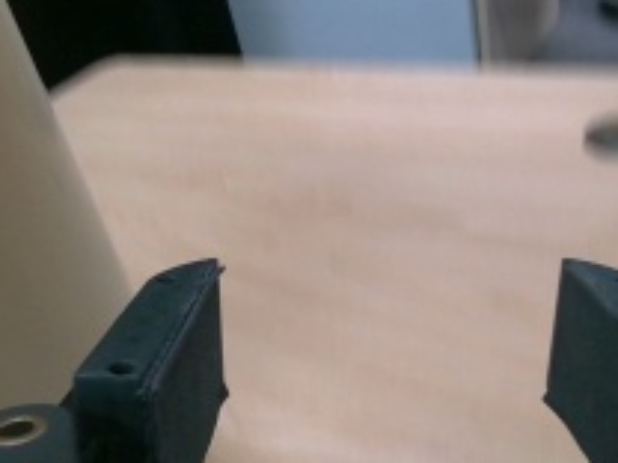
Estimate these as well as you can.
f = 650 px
* **the spot at pixel column 158, row 408 depth estimate:** 72 millimetres
* **the spot at pixel column 586, row 48 depth estimate:** 1736 millimetres
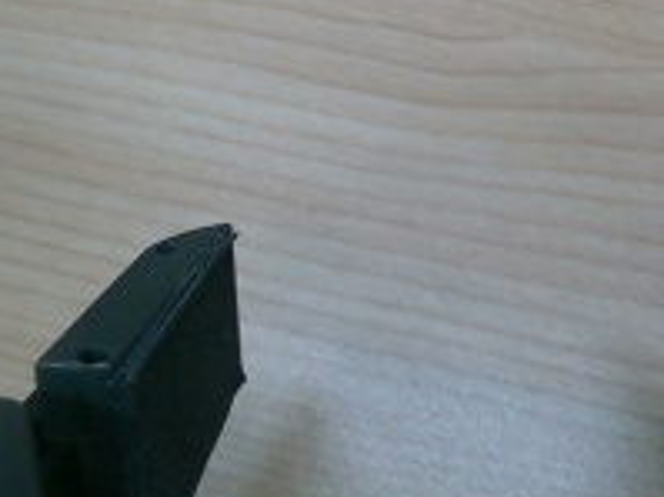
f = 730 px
* **the spot at pixel column 392, row 455 depth estimate:** 117 millimetres
* **the spot at pixel column 572, row 218 depth estimate:** 132 millimetres
